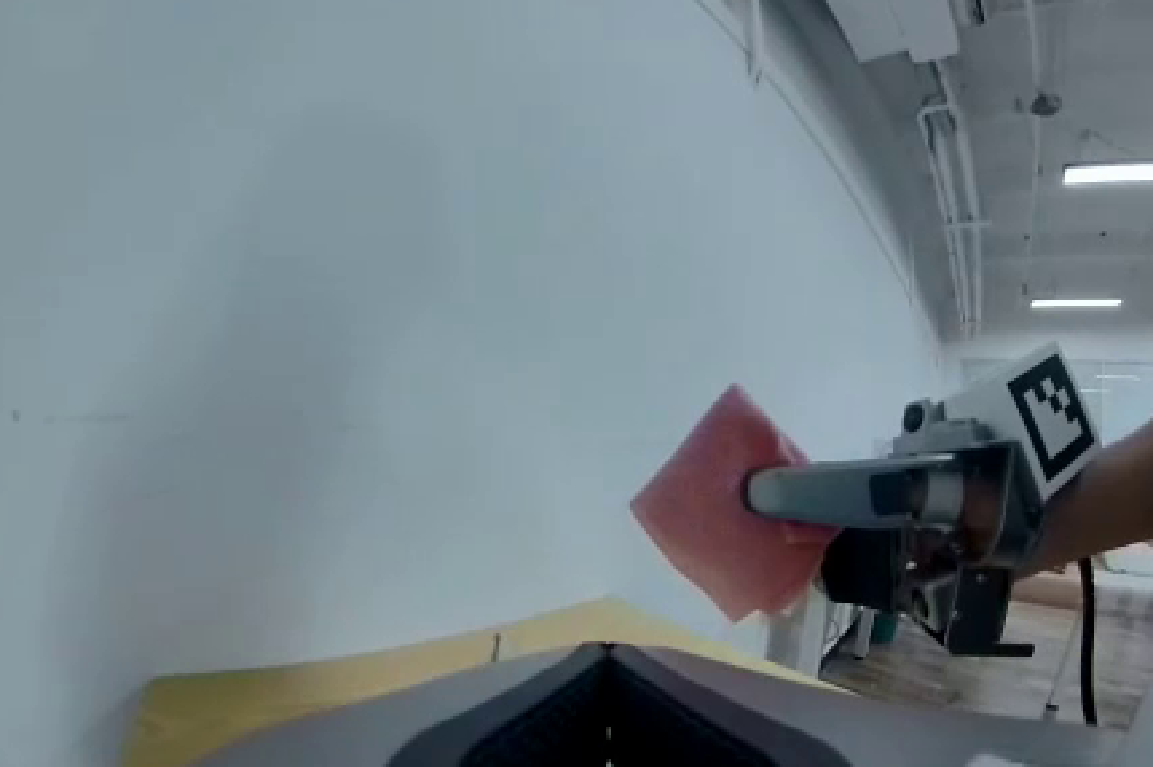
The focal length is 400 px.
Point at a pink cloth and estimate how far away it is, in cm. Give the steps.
Position in the image: (749, 559)
Edge pixels: (680, 449), (810, 580)
Apparent size = √((810 - 680)² + (580 - 449)²) = 185 px
Real size ≈ 9.8 cm
Distance from the camera = focal length × real size / apparent size = 400 × 9.8 / 185 = 21.2 cm
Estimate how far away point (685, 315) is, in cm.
71.7
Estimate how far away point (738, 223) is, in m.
0.843
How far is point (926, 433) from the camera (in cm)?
19.8
